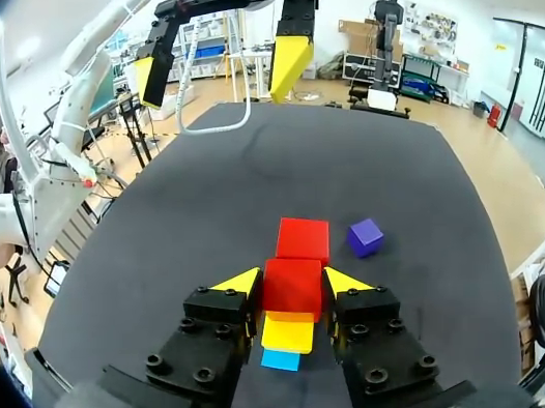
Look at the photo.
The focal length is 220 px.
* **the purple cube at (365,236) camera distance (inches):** 9
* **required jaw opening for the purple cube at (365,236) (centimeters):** 4
